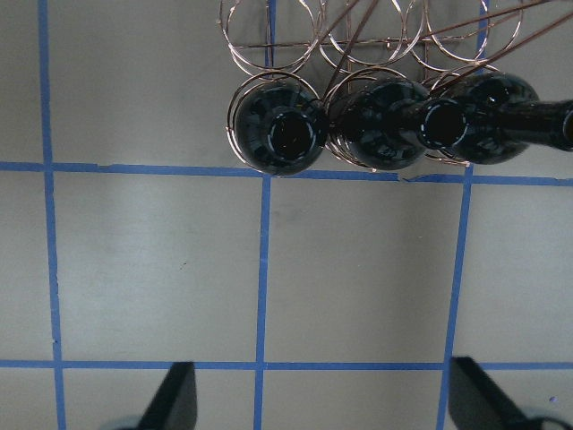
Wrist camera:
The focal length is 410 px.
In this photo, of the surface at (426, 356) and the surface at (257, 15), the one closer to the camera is the surface at (257, 15).
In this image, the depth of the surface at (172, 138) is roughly 46 cm.
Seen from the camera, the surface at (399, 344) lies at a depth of 51 cm.
